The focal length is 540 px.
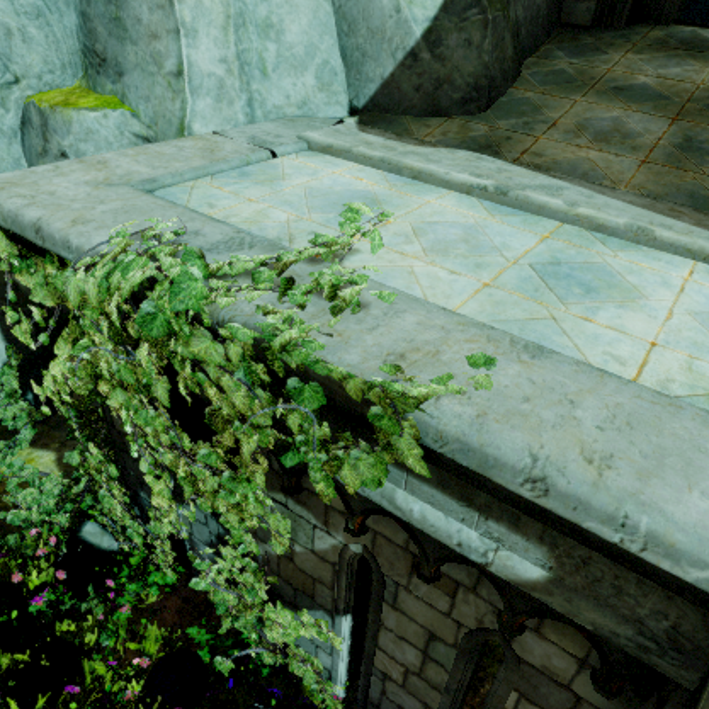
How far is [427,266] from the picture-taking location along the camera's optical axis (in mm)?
3390

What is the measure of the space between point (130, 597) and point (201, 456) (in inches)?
97.2

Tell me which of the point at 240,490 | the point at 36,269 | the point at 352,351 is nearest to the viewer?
the point at 352,351

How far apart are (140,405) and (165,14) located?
372 centimetres

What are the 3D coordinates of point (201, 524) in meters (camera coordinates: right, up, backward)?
(-1.38, -1.56, -4.96)

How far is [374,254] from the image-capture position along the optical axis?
328cm

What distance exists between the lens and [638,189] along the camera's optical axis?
180 inches

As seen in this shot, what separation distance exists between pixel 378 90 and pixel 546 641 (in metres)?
5.38

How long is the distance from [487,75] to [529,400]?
188 inches

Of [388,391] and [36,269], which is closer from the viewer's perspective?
[388,391]

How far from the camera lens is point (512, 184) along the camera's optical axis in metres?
4.48

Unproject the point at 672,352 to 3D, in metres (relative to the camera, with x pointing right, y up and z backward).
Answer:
(1.64, 0.00, -2.72)

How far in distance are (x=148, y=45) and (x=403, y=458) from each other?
16.6ft

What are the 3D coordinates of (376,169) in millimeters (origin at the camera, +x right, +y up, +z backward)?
(212, 1658, -4976)

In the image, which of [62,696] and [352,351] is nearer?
[352,351]

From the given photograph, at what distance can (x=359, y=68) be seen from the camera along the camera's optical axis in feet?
19.3

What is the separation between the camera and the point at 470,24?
5539 millimetres

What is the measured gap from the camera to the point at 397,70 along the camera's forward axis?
571cm

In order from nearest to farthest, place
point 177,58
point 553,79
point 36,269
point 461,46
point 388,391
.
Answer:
point 388,391 → point 36,269 → point 177,58 → point 461,46 → point 553,79

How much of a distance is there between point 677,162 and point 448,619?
4.37 meters

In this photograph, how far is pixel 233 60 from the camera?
5416 millimetres

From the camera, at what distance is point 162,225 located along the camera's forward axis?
3075 millimetres
